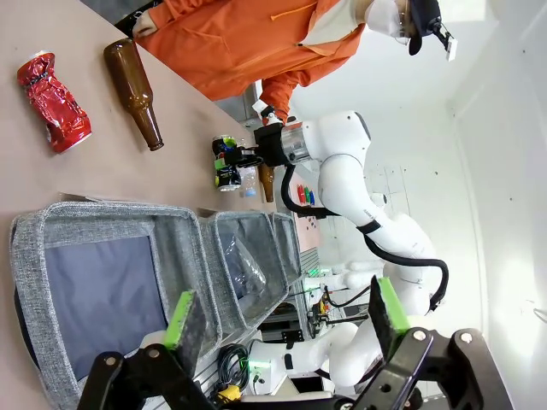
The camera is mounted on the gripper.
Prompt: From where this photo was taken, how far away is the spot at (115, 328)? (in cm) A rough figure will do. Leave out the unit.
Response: 35

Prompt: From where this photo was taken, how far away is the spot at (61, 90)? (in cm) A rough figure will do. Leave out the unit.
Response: 28

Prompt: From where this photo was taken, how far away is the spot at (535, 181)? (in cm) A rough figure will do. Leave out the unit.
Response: 183

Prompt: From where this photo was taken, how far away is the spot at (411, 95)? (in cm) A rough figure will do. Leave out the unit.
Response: 309

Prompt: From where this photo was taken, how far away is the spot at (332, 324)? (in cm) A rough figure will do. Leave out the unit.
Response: 248

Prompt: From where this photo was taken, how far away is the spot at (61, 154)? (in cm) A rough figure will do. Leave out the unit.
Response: 32

